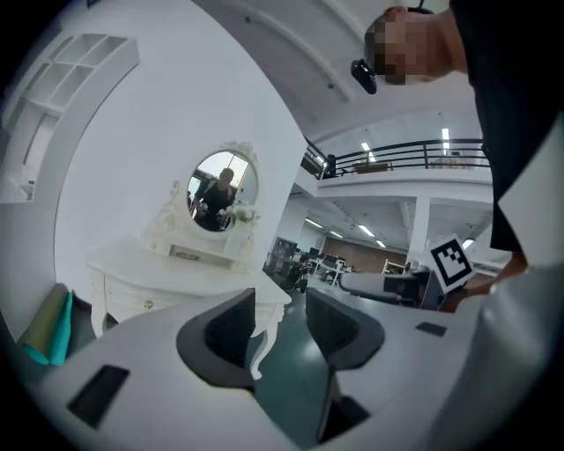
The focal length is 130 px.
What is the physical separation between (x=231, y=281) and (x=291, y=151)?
1.081 meters

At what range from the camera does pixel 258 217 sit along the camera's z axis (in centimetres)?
96.6

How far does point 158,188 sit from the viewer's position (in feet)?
1.929

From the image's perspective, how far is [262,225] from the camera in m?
0.994

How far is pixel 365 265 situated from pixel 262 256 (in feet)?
19.310

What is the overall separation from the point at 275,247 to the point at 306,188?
199.8cm

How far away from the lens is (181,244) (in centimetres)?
64.3

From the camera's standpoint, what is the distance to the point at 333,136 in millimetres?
3675

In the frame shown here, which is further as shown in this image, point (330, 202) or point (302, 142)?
point (330, 202)

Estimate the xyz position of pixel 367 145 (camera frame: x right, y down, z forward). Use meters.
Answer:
(2.896, -2.668, 3.610)

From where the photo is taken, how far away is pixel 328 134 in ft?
11.798

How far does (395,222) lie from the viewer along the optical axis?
113.83 inches

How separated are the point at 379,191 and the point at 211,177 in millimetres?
2401

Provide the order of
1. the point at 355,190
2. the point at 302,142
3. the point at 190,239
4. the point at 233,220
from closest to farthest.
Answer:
the point at 190,239
the point at 233,220
the point at 302,142
the point at 355,190

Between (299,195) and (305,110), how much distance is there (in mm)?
2936

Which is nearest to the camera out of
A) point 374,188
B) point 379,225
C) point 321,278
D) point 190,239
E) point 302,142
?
point 190,239

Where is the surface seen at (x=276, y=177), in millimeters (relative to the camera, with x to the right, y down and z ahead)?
(-33, -375, 1008)

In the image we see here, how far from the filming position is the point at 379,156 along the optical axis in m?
2.443

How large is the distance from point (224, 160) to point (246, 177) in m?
0.186

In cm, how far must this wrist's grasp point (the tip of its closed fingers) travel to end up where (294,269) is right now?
311.5

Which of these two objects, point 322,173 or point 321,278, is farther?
point 321,278

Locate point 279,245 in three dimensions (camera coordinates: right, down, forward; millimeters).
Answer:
(-23, 623, 4071)

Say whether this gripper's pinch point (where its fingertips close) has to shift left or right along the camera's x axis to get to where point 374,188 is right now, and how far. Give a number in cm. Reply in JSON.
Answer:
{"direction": "right", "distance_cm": 162.4}

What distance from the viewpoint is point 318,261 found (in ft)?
17.929

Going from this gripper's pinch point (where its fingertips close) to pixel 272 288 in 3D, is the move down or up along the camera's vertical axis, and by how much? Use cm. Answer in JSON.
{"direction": "down", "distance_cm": 33.9}

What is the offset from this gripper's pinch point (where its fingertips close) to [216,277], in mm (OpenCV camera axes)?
(-354, 227, 541)

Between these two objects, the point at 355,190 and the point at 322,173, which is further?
the point at 322,173
